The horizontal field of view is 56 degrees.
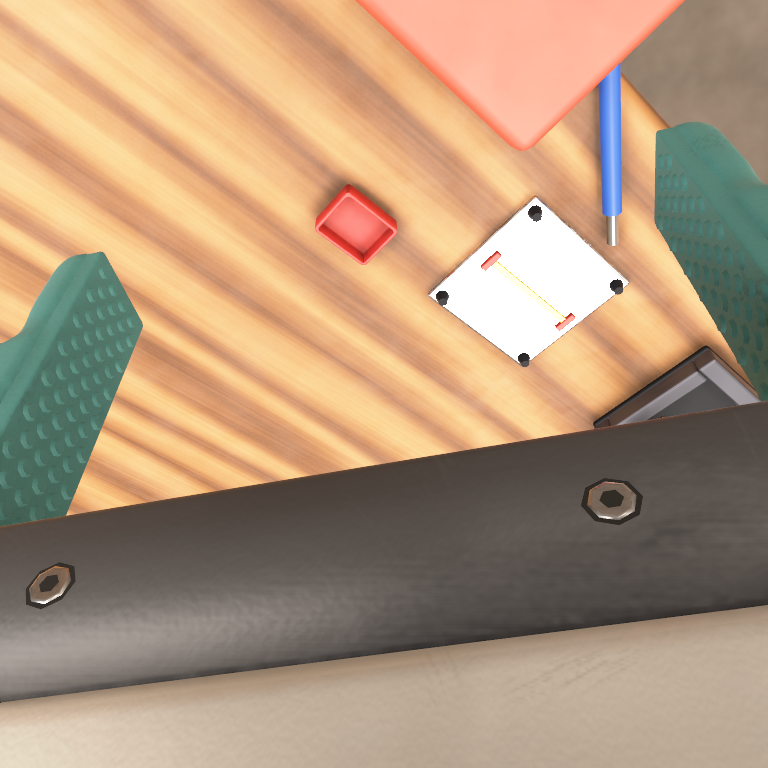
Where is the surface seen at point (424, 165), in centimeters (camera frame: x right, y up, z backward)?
(3.2, 17.5, -58.2)

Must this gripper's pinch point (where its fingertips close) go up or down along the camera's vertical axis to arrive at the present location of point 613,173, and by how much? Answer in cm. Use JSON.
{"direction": "up", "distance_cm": 13.5}

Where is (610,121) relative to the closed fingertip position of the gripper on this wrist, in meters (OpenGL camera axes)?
(0.171, 0.166, -0.396)

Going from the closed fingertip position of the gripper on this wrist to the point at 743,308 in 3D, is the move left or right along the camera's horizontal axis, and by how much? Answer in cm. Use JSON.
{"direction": "right", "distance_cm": 5.4}

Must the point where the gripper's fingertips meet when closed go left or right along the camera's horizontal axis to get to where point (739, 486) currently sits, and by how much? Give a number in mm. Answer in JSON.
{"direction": "right", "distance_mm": 30}

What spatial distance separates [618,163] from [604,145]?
0.019m

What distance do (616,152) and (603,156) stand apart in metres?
0.010

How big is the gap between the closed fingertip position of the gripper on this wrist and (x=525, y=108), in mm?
293

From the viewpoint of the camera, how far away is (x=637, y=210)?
61.1 cm

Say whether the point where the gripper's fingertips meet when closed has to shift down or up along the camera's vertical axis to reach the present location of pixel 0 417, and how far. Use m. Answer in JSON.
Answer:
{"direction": "down", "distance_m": 0.036}

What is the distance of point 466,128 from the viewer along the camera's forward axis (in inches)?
22.16

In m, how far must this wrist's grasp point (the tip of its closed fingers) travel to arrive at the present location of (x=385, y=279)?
0.506

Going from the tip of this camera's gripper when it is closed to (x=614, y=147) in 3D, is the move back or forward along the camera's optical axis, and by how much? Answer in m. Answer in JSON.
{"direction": "forward", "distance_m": 0.409}

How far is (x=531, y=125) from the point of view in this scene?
1.344 feet

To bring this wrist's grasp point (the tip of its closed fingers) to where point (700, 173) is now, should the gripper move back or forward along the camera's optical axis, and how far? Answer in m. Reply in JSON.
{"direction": "back", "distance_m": 0.029}

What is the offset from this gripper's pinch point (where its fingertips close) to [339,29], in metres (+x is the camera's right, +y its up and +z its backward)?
(-0.030, 0.220, -0.365)

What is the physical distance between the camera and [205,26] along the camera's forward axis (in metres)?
0.512

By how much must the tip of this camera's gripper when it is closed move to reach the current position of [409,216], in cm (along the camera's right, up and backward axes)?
(2.3, 11.0, -46.2)

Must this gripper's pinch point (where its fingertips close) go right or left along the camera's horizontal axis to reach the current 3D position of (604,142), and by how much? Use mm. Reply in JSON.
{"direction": "right", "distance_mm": 171}

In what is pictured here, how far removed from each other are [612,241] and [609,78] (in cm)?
13.8
